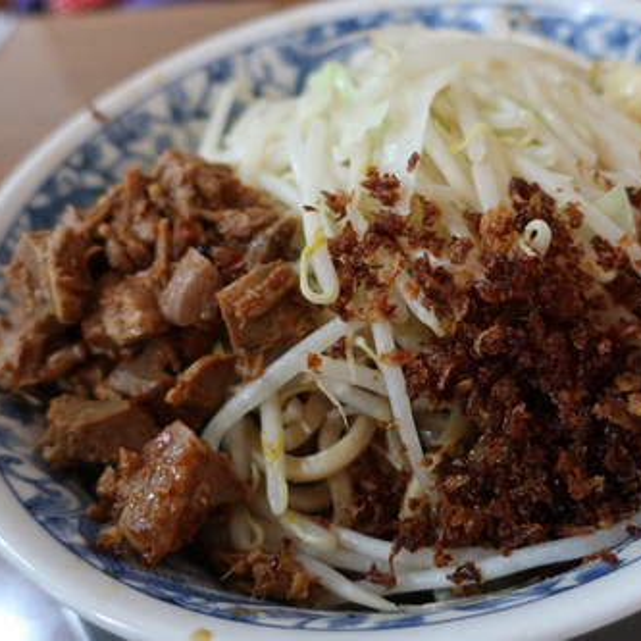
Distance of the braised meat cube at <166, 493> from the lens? approx. 0.211 metres
